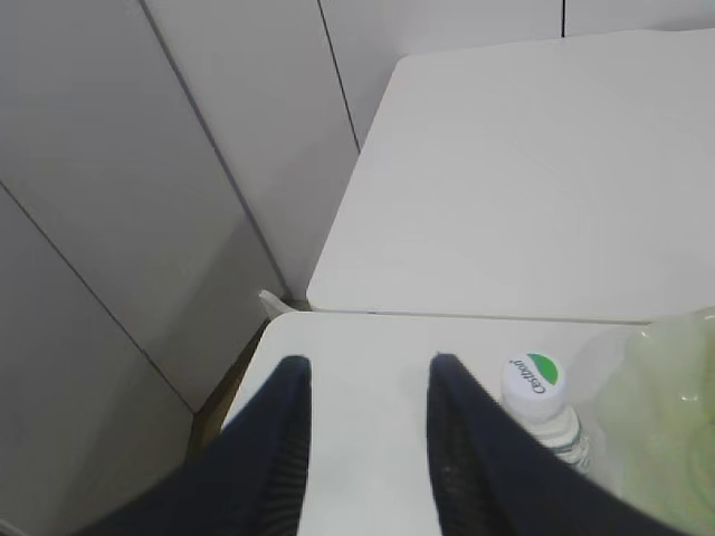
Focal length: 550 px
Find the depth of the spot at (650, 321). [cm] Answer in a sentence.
The camera is separated from the spot at (650, 321) by 49.0 centimetres.
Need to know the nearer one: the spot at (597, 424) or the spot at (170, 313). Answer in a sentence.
Of the spot at (597, 424) and the spot at (170, 313), the one in front from the camera's view is the spot at (597, 424).
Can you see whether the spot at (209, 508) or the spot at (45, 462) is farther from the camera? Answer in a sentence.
Between the spot at (209, 508) and the spot at (45, 462), the greater distance from the camera belongs to the spot at (45, 462).
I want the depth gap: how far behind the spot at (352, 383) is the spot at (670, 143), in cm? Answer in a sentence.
The distance from the camera to the spot at (670, 143) exceeds that to the spot at (352, 383) by 14.8 centimetres.
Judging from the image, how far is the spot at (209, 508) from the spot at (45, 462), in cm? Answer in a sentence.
The vector from the spot at (209, 508) to the spot at (45, 462) has a length of 98.9 centimetres.
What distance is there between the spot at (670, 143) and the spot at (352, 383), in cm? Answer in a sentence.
The actual distance between the spot at (670, 143) and the spot at (352, 383) is close to 47.7 centimetres.
